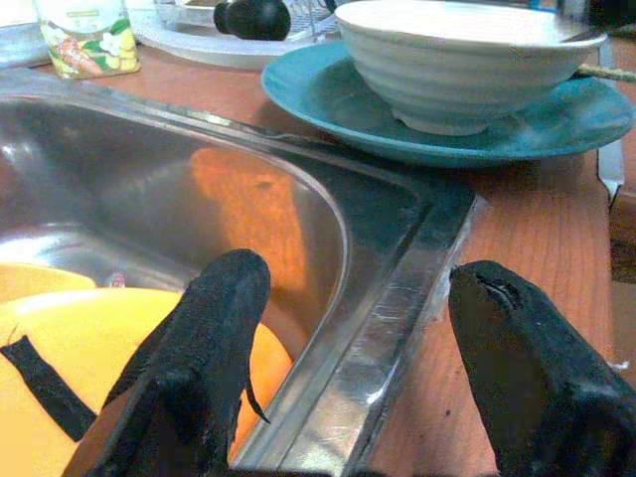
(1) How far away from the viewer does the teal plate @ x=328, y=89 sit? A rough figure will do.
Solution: 12in.
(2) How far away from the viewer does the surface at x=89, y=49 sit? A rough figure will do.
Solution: 14in.
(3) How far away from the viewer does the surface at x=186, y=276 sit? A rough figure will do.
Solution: 14in.
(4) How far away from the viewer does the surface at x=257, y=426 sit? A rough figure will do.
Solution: 5in.
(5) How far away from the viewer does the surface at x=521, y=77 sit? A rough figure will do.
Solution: 8in.
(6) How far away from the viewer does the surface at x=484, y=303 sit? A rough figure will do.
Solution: 3in.
